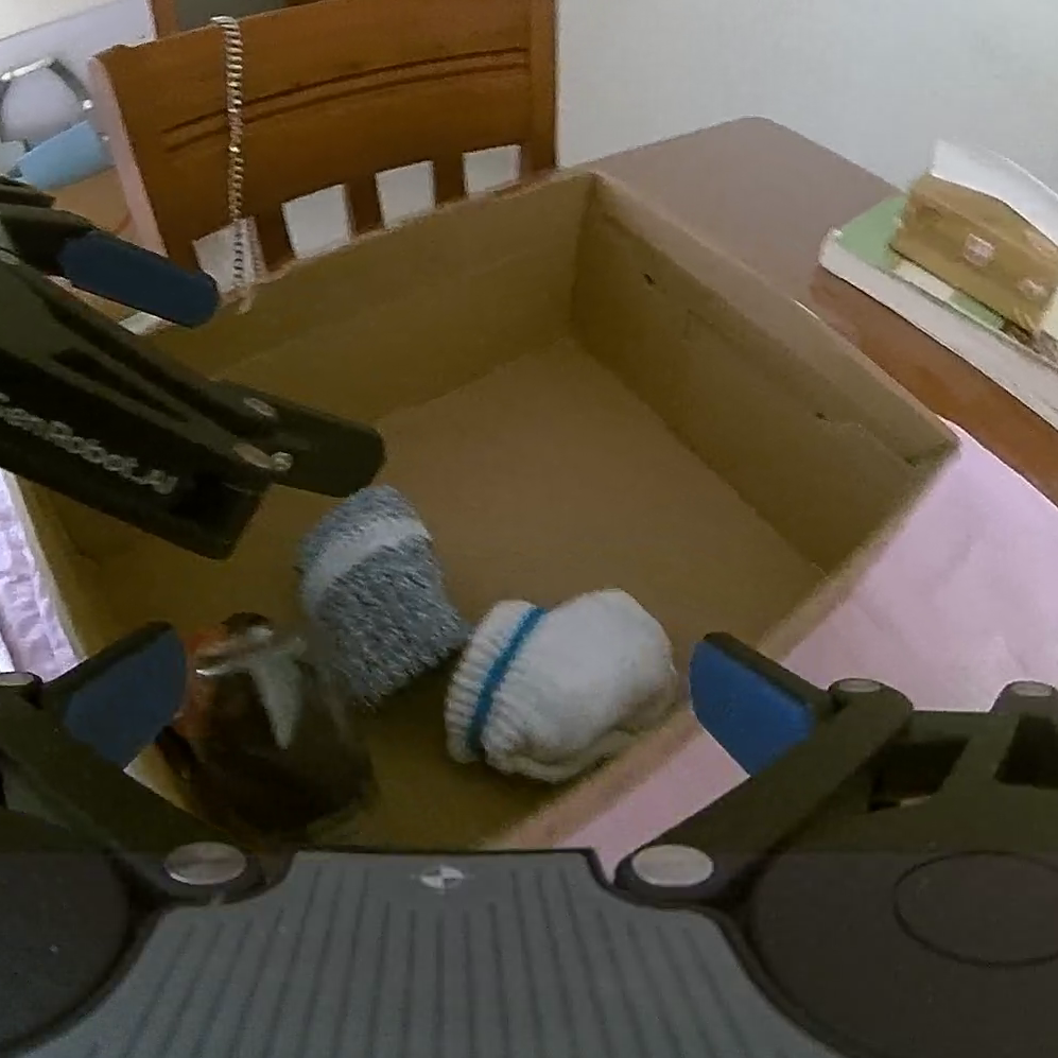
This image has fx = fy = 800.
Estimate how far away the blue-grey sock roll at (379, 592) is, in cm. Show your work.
Physical size ≈ 5.7 cm
Edges: (302, 624), (439, 568)
Size in the image = √((439 - 302)² + (624 - 568)²) = 148 px
Distance = focal length · physical size / size in the image = 800 · 5.7 / 148 = 30.8 cm
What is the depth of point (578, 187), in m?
0.368
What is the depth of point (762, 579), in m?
0.339
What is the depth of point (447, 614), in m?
0.278
